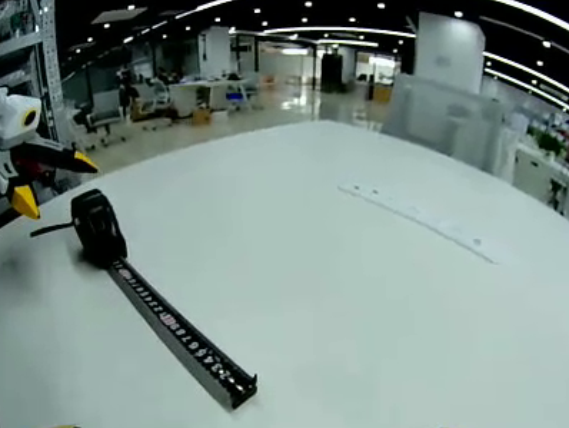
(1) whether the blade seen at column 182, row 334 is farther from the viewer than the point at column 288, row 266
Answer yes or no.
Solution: No.
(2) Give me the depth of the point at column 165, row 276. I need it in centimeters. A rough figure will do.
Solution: 30 cm.
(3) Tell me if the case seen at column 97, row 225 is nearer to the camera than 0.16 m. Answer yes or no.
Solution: No.
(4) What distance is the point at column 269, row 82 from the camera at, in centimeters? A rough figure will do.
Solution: 560 cm.
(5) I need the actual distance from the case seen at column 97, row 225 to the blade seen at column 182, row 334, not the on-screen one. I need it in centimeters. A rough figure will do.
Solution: 19 cm.
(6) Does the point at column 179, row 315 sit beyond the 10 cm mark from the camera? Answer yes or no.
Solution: Yes.
